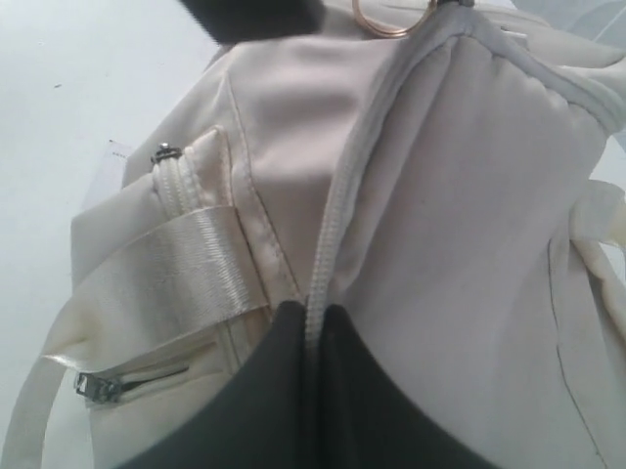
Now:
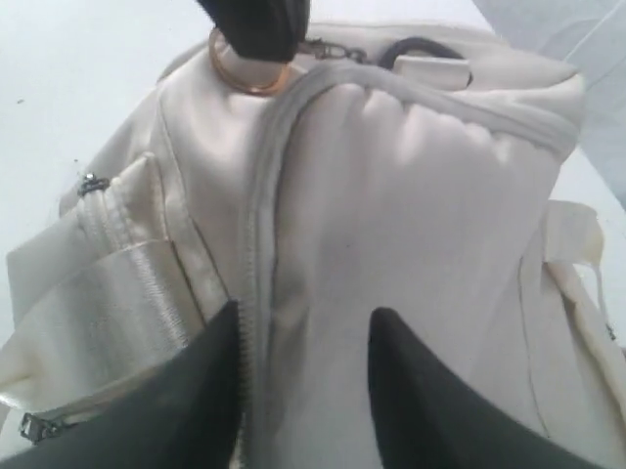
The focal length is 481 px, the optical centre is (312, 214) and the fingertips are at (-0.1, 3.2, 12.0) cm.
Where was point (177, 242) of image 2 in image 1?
[240, 209]
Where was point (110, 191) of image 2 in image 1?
[183, 159]
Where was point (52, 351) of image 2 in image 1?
[114, 310]
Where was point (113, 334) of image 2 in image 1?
[179, 291]
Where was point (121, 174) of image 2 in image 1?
[193, 144]
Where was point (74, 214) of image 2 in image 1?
[149, 179]
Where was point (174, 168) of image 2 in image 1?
[241, 140]
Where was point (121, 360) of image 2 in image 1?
[186, 315]
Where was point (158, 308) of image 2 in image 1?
[223, 268]
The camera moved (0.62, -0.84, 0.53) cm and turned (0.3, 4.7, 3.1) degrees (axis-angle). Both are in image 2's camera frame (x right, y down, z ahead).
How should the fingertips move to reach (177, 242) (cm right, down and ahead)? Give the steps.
Match in image 1: (240, 209)
Lens distortion: small
Corrected for the turn = (240, 209) rotated by (-0.3, -4.7, -3.1) degrees = (199, 217)
Parallax in y = 217 - 242 = -25 px
Pixels from centre = 217 - 214 = 3 px
Depth = (focal length * move down - pixels from centre * move ahead) / parallax = (481 * (-0.84) - 3 * 0.53) / (-25) = (-404.04 - 1.59) / (-25) = -405.63 / (-25) = 16.2 cm
Right of the camera = (x - centre x) * depth / focal length = (177 - 312) * 16.2 / 481 = -4.5 cm
Down from the camera = (y - centre y) * depth / focal length = (242 - 214) * 16.2 / 481 = 0.9 cm
From the fingertips = (right, down, depth) - fingertips = (-4.5, 0.9, 16.2) - (-0.1, 3.2, 12.0) = (-4.4, -2.3, 4.2) cm
Between the fingers? no
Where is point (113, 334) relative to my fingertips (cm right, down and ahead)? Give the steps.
Match in image 1: (179, 291)
Lens distortion: small
Corrected for the turn = (179, 291) rotated by (-0.3, -4.7, -3.1) degrees = (140, 304)
Parallax in y = 304 - 334 = -30 px
Pixels from centre = 304 - 214 = 90 px
Depth = (focal length * move down - pixels from centre * move ahead) / parallax = (481 * (-0.84) - 90 * 0.53) / (-30) = (-404.04 - 47.7) / (-30) = -451.74 / (-30) = 15.1 cm
Right of the camera = (x - centre x) * depth / focal length = (113 - 312) * 15.1 / 481 = -6.2 cm
Down from the camera = (y - centre y) * depth / focal length = (334 - 214) * 15.1 / 481 = 3.8 cm
From the fingertips = (right, down, depth) - fingertips = (-6.2, 3.8, 15.1) - (-0.1, 3.2, 12.0) = (-6.1, 0.6, 3.1) cm
Between the fingers? no
